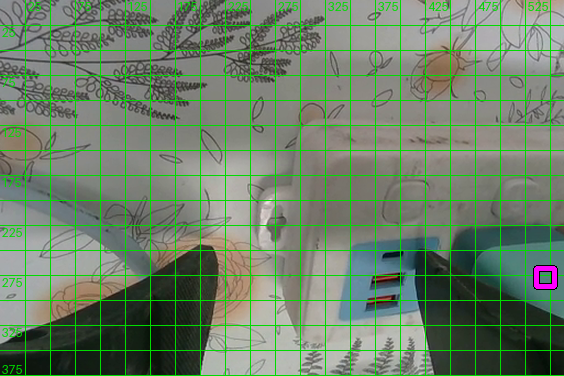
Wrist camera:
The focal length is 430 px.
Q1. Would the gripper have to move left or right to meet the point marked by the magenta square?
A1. Right.

